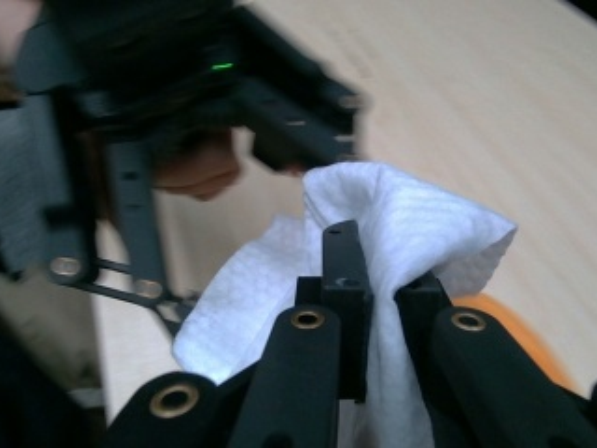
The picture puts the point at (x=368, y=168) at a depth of 11 cm.
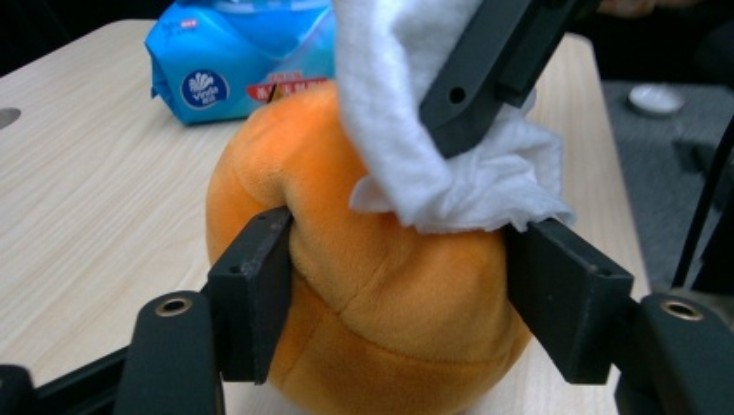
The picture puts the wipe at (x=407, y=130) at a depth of 6 cm.
